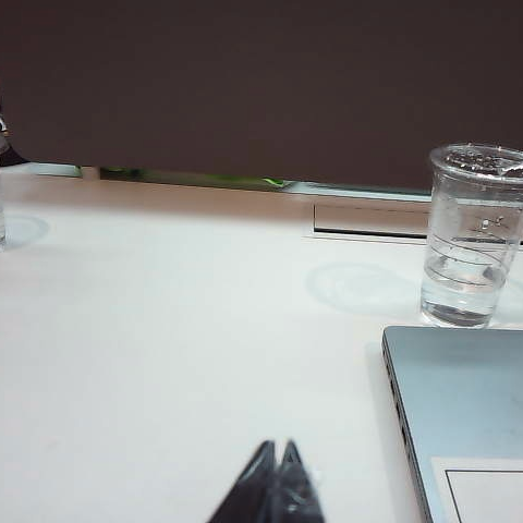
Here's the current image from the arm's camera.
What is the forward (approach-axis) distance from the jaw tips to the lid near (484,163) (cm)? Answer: 30.5 cm
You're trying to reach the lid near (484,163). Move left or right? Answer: Right
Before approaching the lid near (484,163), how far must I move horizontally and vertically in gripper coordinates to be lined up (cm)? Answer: Right by 12.6 cm, then down by 3.8 cm
